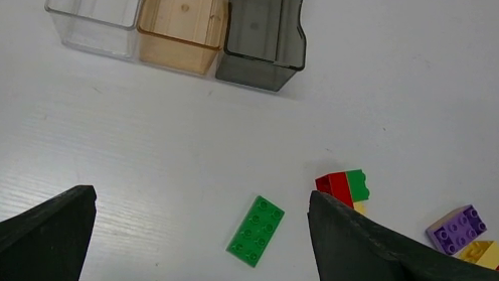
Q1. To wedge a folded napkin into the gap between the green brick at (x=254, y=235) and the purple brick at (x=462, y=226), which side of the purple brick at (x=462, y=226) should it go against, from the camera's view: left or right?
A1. left

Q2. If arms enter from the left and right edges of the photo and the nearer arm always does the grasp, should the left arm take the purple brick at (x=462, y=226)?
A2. no

